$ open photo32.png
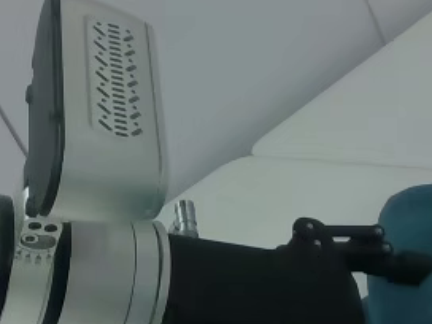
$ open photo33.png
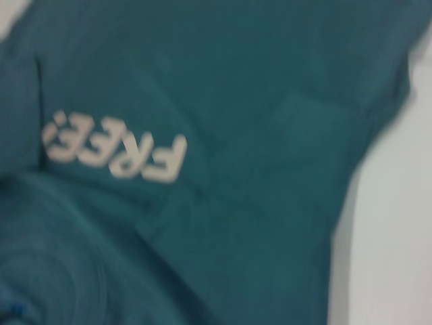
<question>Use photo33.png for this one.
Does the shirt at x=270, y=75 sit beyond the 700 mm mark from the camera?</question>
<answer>no</answer>
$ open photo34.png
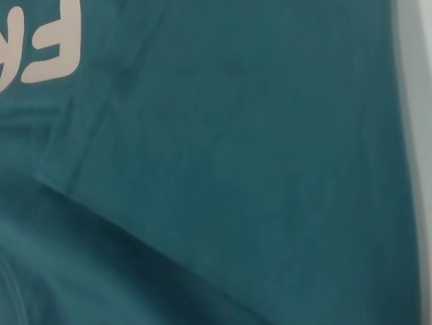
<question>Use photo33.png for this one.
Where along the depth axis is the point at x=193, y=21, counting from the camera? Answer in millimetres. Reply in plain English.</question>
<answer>The point at x=193, y=21 lies at roughly 471 mm from the camera.</answer>
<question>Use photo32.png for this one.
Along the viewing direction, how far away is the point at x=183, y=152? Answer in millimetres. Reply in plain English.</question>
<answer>The estimated depth of the point at x=183, y=152 from the camera is 912 mm.</answer>
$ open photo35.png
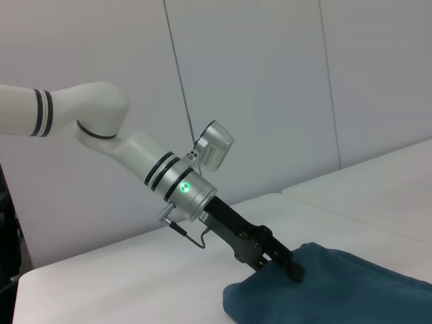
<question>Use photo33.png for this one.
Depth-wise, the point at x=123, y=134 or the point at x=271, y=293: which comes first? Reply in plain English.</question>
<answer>Of the point at x=123, y=134 and the point at x=271, y=293, nearest the camera position is the point at x=271, y=293.</answer>
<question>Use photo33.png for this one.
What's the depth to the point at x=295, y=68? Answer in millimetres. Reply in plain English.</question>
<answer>The distance between the lens and the point at x=295, y=68 is 390 mm.</answer>
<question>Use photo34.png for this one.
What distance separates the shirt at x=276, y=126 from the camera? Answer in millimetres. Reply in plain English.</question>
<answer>The shirt at x=276, y=126 sits 230 mm from the camera.</answer>
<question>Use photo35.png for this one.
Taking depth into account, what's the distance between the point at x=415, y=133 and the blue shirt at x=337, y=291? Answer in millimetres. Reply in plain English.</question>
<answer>The direct distance between the point at x=415, y=133 and the blue shirt at x=337, y=291 works out to 792 mm.</answer>
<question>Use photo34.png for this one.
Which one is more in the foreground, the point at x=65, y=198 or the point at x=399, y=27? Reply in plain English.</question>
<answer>The nearer to the camera, of the point at x=65, y=198 and the point at x=399, y=27, is the point at x=399, y=27.</answer>
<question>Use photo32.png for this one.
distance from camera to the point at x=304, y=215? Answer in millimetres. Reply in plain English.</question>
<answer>The depth at the point at x=304, y=215 is 725 mm.</answer>
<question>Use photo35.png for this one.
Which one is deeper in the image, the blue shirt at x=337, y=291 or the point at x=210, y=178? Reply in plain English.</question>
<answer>Of the point at x=210, y=178 and the blue shirt at x=337, y=291, the one farther from the camera is the point at x=210, y=178.</answer>
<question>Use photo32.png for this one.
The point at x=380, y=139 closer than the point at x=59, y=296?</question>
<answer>no</answer>
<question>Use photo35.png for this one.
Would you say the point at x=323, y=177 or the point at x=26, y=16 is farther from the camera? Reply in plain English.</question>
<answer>Between the point at x=323, y=177 and the point at x=26, y=16, the greater distance from the camera belongs to the point at x=323, y=177.</answer>
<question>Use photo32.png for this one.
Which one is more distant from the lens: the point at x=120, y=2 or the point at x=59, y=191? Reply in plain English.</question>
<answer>Between the point at x=120, y=2 and the point at x=59, y=191, the more distant from the lens is the point at x=120, y=2.</answer>
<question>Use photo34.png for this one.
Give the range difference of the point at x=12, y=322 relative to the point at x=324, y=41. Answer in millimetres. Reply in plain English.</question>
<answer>The offset in depth of the point at x=12, y=322 relative to the point at x=324, y=41 is 38 mm.</answer>
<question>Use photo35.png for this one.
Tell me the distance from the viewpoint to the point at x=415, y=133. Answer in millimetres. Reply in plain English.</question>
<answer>The point at x=415, y=133 lies at roughly 1173 mm from the camera.</answer>
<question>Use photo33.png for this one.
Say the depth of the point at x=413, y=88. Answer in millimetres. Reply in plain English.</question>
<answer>The depth of the point at x=413, y=88 is 345 mm.</answer>
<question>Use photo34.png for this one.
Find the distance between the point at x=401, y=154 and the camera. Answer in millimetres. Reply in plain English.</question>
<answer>From the lens, the point at x=401, y=154 is about 207 mm away.</answer>
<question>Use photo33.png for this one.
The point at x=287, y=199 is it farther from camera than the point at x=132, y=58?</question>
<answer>no</answer>
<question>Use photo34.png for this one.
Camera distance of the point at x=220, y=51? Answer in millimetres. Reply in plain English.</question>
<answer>From the lens, the point at x=220, y=51 is about 250 mm away.</answer>
